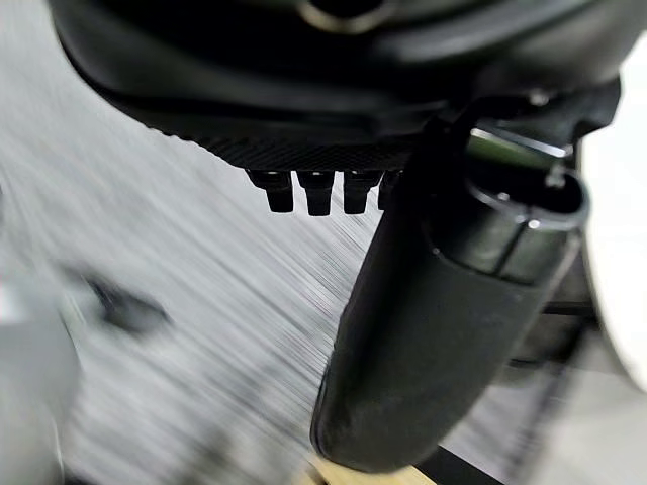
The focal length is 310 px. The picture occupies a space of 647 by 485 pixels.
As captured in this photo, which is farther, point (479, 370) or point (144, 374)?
point (144, 374)

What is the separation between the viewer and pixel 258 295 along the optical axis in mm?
627

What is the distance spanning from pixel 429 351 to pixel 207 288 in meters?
0.592

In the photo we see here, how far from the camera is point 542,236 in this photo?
0.159ft

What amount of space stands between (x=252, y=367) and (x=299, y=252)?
0.255 metres

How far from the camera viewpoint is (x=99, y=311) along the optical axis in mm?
506

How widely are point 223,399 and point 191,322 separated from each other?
0.524 feet

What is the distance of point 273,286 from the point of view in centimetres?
64.2

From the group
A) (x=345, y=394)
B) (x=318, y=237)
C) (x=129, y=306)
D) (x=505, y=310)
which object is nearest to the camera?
(x=505, y=310)

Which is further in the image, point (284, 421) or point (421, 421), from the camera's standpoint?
point (284, 421)

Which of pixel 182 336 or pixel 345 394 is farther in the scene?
pixel 182 336

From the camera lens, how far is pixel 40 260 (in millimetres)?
480

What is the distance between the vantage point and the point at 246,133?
0.061 meters

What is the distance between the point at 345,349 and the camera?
75mm

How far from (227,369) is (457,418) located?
1.970ft

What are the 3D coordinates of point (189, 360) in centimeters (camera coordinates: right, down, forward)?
(-27.9, 19.6, 56.2)

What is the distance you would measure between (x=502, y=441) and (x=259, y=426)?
78.2 centimetres

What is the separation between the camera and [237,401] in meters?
0.592

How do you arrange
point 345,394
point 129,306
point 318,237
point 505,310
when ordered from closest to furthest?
point 505,310
point 345,394
point 129,306
point 318,237

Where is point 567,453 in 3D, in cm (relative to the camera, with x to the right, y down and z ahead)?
(60.8, 53.8, 82.1)

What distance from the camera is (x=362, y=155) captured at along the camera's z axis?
73mm

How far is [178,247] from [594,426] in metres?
1.117

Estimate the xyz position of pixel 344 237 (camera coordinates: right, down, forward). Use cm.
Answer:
(0.8, -3.8, 73.0)
